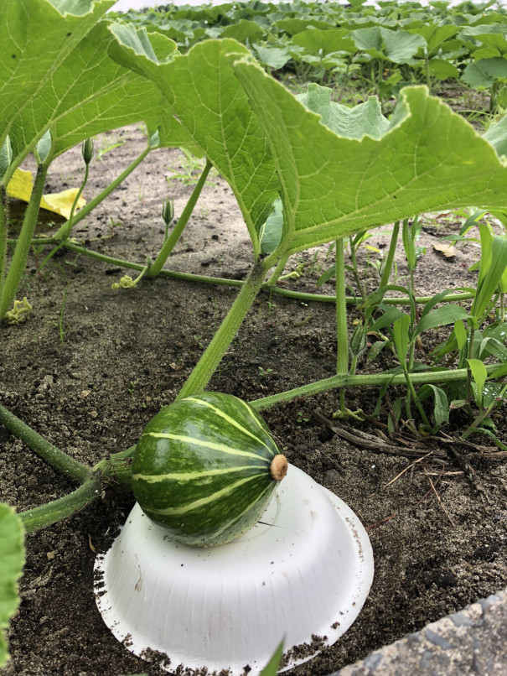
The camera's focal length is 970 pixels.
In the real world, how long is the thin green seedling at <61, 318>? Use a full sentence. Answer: The estimate for the length of the thin green seedling at <61, 318> is 2.0 in.
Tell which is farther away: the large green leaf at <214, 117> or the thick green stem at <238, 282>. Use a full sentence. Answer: Of the pair the large green leaf at <214, 117> and the thick green stem at <238, 282>, the one farther out is the thick green stem.
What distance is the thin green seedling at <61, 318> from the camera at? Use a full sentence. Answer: Relative to the camera, the thin green seedling at <61, 318> sits at a depth of 33.3 in.
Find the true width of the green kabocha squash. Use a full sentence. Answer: Measured across, the green kabocha squash comes to 3.5 in.
